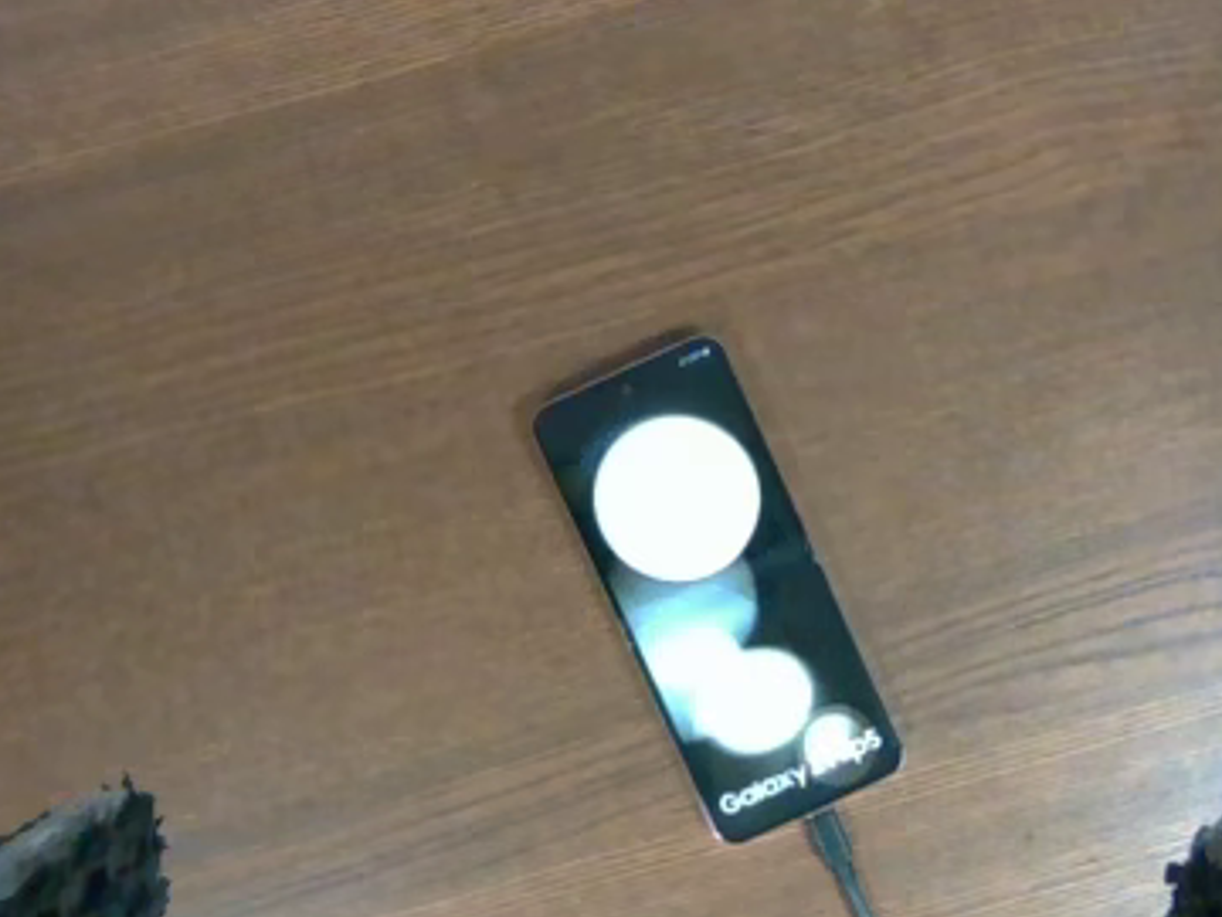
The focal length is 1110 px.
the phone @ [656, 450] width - 70 millimetres
